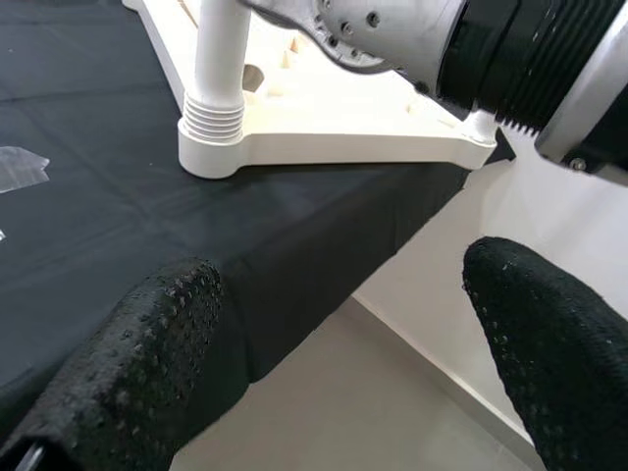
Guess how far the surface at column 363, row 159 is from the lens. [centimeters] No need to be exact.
44cm

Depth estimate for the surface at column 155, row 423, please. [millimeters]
67mm

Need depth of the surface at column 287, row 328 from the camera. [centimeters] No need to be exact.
33cm

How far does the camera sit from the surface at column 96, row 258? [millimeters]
248mm

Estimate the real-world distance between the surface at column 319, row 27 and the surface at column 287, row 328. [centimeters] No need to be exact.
23cm

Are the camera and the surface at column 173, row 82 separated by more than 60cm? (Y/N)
N

